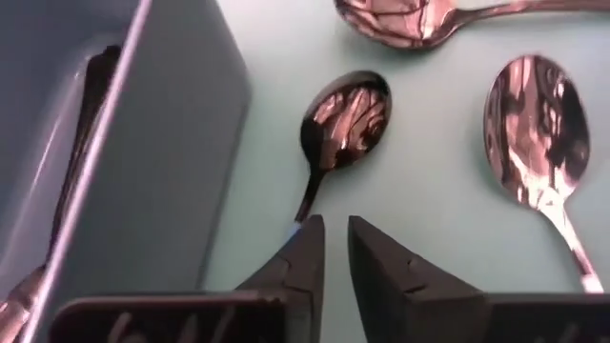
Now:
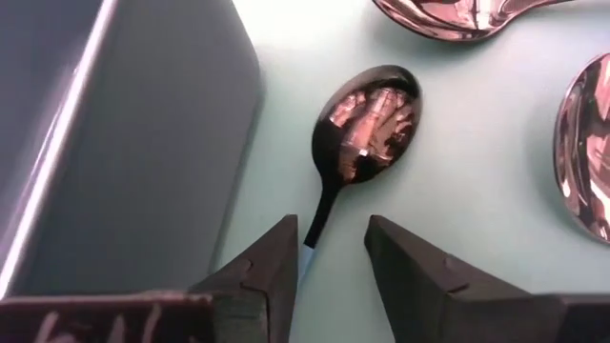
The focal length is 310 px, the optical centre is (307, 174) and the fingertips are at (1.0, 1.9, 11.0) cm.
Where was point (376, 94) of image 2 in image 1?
[352, 95]
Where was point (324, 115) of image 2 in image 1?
[309, 114]
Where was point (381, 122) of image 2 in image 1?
[357, 118]
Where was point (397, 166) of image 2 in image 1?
[371, 154]
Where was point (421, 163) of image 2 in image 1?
[390, 151]
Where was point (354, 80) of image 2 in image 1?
[333, 83]
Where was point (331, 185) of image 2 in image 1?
[316, 173]
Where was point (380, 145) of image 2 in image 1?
[356, 137]
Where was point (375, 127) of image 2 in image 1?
[352, 122]
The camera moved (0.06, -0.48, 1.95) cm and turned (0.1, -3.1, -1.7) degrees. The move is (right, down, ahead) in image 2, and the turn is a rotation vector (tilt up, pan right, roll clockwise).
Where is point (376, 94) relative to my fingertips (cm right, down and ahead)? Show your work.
Same point in image 1: (352, 95)
Lens distortion: small
Corrected for the turn = (352, 95) rotated by (-0.1, 3.1, 1.7) degrees = (372, 96)
Shift in x = 372 - 376 = -4 px, too small to triangulate
Estimated depth ≈ 10.1 cm
Right of the camera = (x - centre x) × depth / focal length = (376 - 307) × 10.1 / 310 = 2.2 cm
Down from the camera = (y - centre y) × depth / focal length = (94 - 174) × 10.1 / 310 = -2.6 cm
Offset = (right, down, depth) - fingertips = (2.2, -2.6, 10.1) - (1.0, 1.9, 11.0) = (1.2, -4.5, -0.9) cm
Would the fingertips close on that exact spot? no
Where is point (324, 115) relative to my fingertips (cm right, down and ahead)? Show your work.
Same point in image 1: (309, 114)
Lens distortion: small
Corrected for the turn = (309, 114) rotated by (-0.1, 3.1, 1.7) degrees = (328, 115)
Shift in x = 328 - 324 = 4 px, too small to triangulate
Estimated depth ≈ 10.5 cm
Right of the camera = (x - centre x) × depth / focal length = (324 - 307) × 10.5 / 310 = 0.6 cm
Down from the camera = (y - centre y) × depth / focal length = (115 - 174) × 10.5 / 310 = -2.0 cm
Offset = (right, down, depth) - fingertips = (0.6, -2.0, 10.5) - (1.0, 1.9, 11.0) = (-0.4, -3.9, -0.5) cm
Would the fingertips close on that exact spot? no
